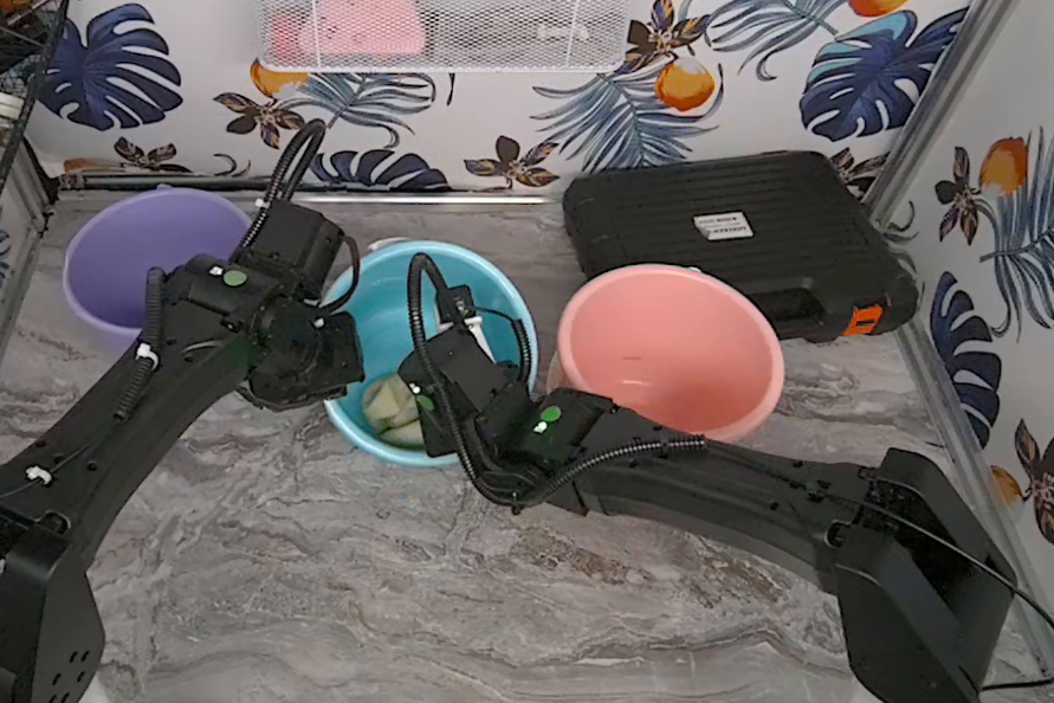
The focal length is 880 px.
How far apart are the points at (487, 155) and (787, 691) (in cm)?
73.6
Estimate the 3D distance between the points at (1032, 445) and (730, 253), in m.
0.380
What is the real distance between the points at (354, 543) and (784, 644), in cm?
43.8
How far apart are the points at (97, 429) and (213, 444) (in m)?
0.521
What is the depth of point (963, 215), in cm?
108.7
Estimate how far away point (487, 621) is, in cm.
87.7
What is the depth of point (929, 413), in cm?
104.1
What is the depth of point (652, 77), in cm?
111.1
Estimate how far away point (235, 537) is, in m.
0.931
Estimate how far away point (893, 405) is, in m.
1.039
